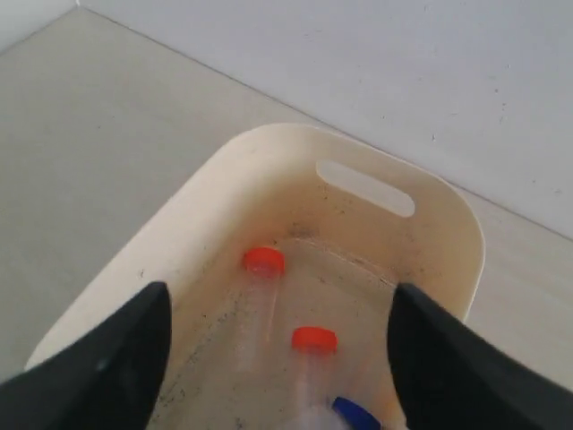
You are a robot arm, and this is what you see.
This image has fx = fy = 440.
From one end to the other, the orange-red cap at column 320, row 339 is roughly 0.035 metres.
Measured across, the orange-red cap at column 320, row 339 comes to 0.016 metres.
